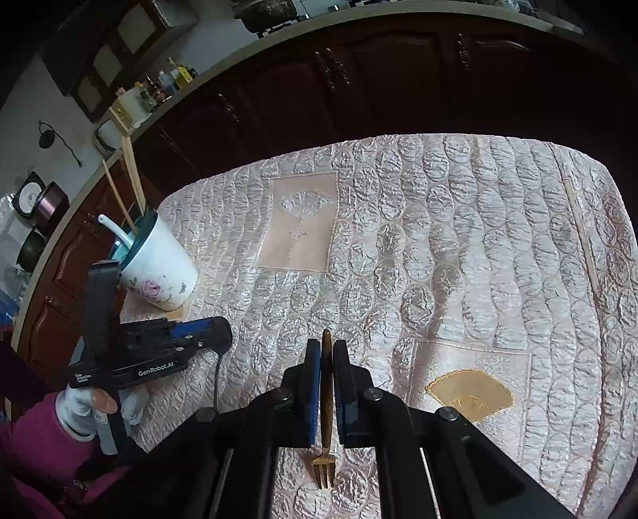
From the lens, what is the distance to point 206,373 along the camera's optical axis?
24.2 cm

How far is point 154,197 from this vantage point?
1.173m

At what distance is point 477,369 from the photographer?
15.4cm

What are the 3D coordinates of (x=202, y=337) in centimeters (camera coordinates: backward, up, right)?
(-22.0, -5.6, -12.2)

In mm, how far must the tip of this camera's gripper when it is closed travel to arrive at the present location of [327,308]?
105

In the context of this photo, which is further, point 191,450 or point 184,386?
point 184,386

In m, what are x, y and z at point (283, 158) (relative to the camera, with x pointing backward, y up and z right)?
(-0.320, 0.178, -0.058)

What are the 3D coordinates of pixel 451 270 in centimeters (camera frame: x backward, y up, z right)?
(-20.4, 1.0, 11.8)

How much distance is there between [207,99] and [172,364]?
39.35 inches

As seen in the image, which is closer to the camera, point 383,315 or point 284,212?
point 383,315

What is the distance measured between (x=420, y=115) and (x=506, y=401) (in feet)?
2.813

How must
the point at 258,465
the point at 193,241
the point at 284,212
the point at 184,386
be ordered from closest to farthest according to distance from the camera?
the point at 258,465 < the point at 184,386 < the point at 284,212 < the point at 193,241

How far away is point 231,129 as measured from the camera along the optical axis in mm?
823

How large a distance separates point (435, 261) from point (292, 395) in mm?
192

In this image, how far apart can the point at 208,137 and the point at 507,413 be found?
4.018 ft

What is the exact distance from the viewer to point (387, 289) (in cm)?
22.1

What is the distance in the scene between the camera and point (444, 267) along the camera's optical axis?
0.685 ft

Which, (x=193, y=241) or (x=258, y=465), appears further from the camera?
(x=193, y=241)

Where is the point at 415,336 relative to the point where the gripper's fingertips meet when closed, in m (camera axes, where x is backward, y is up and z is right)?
(-0.059, -0.008, 0.074)

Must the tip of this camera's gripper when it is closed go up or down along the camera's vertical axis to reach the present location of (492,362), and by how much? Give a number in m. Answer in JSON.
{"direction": "down", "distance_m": 0.027}

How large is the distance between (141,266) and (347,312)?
0.255 m

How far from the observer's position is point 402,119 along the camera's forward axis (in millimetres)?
683

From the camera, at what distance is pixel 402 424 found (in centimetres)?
5.9

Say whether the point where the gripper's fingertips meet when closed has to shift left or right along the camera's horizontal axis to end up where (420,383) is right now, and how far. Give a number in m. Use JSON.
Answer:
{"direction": "right", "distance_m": 0.073}

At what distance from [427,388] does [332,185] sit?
0.248 meters

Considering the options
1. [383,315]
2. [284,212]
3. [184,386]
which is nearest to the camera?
[383,315]

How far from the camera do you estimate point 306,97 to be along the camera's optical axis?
26.62 inches
